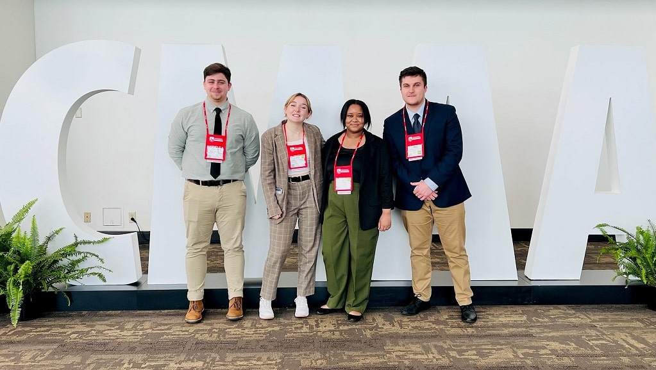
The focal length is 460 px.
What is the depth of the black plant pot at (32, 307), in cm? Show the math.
Edge pixels: (30, 294), (30, 320)
True size: about 16.7 cm
Size in the image = 320 - 294 = 26 px
Distance = focal length * true size / size in the image = 460 * 16.7 / 26 = 295.5 cm
